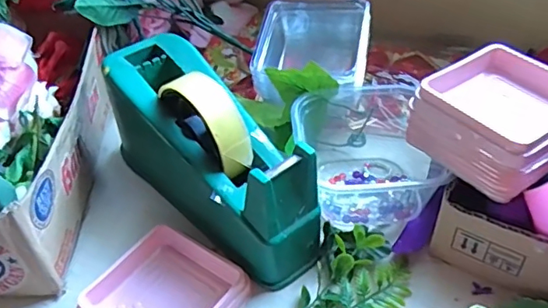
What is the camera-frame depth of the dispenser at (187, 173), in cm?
41.0
